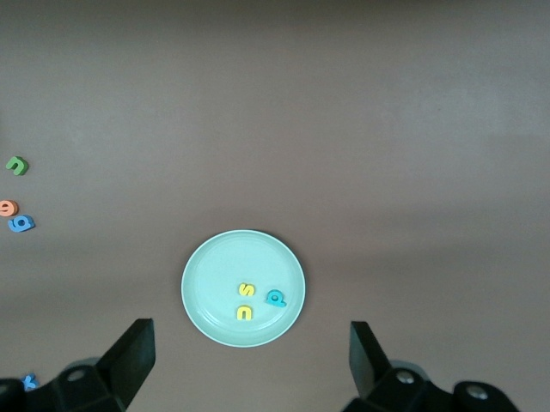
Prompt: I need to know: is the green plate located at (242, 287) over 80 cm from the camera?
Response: No

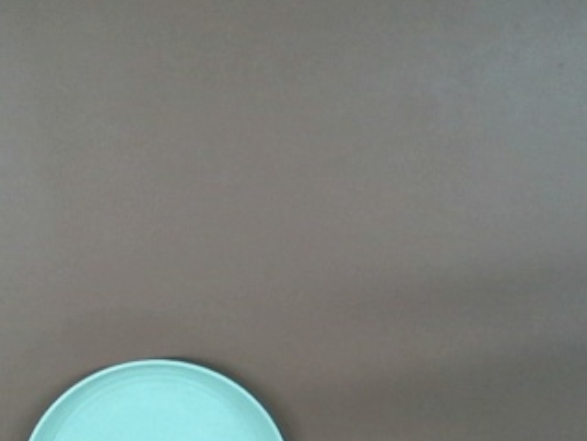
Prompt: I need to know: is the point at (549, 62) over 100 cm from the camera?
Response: No

